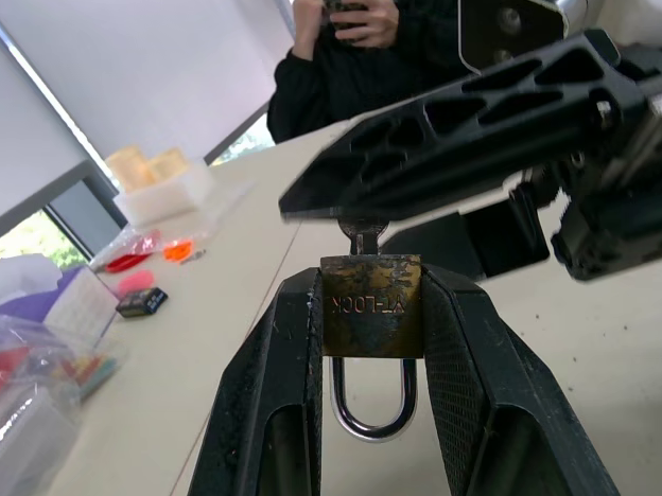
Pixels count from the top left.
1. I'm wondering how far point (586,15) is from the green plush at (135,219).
I don't see a green plush.
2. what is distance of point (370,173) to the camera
About 9.3 centimeters from the camera.
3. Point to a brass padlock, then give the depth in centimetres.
(370,305), 9.2 centimeters
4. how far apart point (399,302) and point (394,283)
About 0.4 centimeters, straight-line.
